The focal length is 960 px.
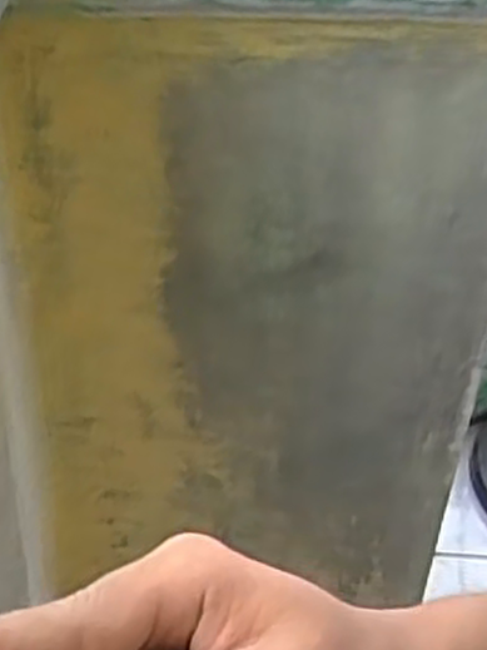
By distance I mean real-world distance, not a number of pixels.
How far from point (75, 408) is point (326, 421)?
0.25 meters

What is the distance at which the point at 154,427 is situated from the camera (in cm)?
96.1

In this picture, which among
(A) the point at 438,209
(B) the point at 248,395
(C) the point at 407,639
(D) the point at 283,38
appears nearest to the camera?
(C) the point at 407,639

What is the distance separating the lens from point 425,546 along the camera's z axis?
1.06 m

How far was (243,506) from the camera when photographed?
3.419 ft

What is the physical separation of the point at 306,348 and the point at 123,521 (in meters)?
0.32

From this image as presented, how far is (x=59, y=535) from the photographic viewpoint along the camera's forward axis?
1067mm

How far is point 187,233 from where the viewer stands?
816mm

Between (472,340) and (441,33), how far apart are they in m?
0.30

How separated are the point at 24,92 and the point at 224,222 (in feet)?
0.64

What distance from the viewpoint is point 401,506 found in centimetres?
103.2

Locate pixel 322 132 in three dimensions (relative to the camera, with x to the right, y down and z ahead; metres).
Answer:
(0.062, -0.154, 0.777)

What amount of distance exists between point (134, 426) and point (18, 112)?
1.127 ft

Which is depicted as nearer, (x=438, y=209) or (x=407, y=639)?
(x=407, y=639)

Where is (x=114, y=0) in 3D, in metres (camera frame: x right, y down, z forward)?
(-0.092, -0.230, 0.677)

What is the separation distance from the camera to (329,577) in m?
1.09

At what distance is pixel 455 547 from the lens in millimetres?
1414

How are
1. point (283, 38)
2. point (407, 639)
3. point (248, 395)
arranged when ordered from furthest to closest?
point (248, 395)
point (283, 38)
point (407, 639)

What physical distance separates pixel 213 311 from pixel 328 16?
280 millimetres

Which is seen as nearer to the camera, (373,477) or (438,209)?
(438,209)

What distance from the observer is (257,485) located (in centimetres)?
101.9

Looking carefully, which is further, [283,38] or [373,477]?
[373,477]

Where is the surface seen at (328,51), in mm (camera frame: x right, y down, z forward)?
(63, -206, 734)
